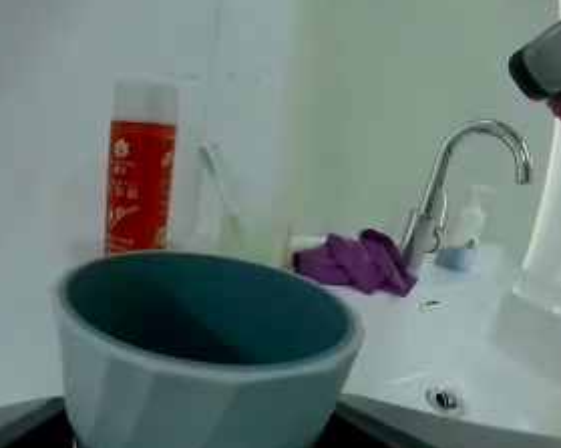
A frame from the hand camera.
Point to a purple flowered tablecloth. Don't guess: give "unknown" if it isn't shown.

unknown

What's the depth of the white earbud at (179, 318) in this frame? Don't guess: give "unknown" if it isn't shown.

unknown

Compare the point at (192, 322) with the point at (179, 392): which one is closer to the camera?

The point at (179, 392).

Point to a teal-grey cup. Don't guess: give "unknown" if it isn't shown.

(204, 376)

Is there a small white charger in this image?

Nope.

